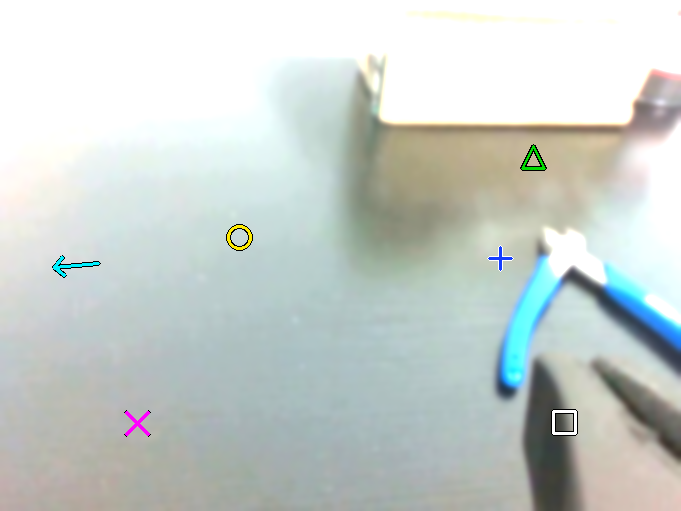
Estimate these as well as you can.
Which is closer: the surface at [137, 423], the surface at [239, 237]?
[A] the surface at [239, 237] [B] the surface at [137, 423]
B
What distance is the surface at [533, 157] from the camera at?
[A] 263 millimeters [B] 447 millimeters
B
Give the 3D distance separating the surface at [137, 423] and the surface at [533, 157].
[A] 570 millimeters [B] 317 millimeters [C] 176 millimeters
B
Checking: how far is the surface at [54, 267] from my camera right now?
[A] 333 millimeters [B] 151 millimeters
A
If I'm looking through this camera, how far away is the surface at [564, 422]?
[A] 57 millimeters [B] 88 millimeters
B
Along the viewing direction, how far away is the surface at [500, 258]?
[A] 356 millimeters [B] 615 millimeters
A
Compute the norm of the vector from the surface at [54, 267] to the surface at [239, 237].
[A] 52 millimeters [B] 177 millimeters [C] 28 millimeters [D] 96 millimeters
D
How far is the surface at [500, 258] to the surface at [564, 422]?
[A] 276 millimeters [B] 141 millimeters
A
